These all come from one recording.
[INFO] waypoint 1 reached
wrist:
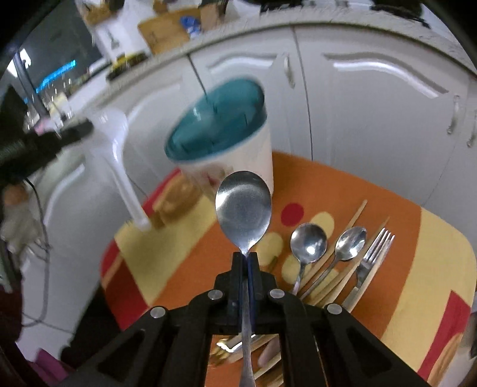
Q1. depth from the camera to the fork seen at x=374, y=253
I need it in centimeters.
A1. 15.5 centimeters

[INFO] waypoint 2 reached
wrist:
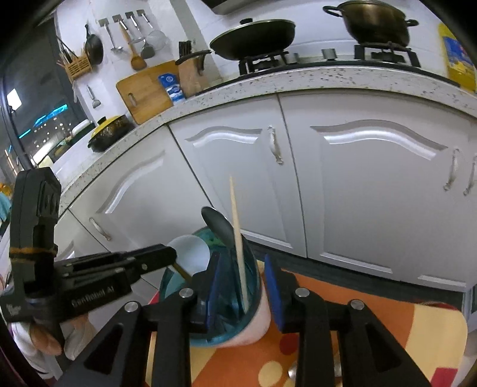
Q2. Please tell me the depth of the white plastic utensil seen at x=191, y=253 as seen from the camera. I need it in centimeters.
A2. 20.0 centimeters

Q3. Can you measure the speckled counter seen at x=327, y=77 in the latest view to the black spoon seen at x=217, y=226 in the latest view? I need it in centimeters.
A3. 30.9 centimeters

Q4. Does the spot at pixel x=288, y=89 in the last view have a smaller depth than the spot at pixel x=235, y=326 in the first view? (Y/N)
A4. N

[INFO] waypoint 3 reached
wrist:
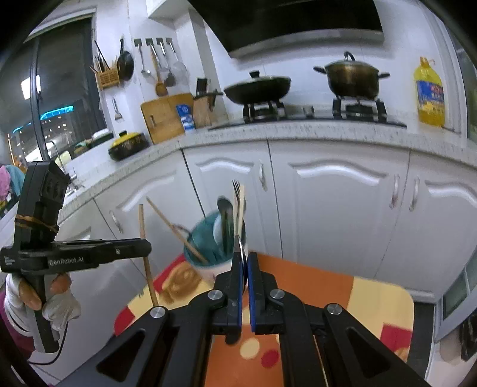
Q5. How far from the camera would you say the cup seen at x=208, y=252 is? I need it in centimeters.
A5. 36.5 centimeters

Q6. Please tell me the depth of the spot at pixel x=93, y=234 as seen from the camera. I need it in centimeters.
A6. 53.2 centimeters

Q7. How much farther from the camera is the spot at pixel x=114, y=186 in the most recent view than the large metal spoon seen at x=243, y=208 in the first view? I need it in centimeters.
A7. 46.4 centimeters

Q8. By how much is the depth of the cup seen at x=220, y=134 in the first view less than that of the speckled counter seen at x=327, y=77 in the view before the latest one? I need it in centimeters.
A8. 3.1 centimeters

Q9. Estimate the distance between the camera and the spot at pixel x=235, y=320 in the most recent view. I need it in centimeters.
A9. 6.9 centimeters

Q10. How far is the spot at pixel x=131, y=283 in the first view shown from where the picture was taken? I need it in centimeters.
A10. 23.5 centimeters

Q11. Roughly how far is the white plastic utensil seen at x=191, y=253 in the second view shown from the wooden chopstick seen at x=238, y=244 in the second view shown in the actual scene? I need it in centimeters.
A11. 6.6 centimeters

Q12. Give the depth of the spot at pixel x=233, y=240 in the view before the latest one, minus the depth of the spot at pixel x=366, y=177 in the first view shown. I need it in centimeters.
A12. -30.8 centimeters

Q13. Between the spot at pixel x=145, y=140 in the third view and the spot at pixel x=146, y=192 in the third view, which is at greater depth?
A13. the spot at pixel x=145, y=140 in the third view

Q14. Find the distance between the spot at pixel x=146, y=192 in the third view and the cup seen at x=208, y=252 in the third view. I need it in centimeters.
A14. 51.0 centimeters

